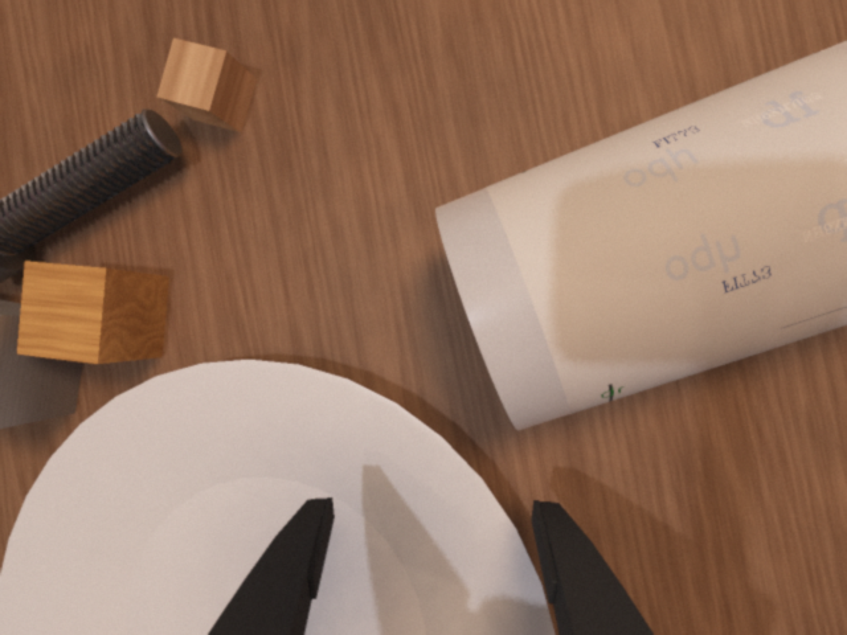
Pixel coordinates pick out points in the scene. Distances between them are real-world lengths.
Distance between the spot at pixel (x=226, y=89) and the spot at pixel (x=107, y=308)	3.5 in
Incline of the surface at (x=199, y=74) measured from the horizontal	0 degrees
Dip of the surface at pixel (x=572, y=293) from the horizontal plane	5 degrees
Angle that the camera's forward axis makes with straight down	10 degrees
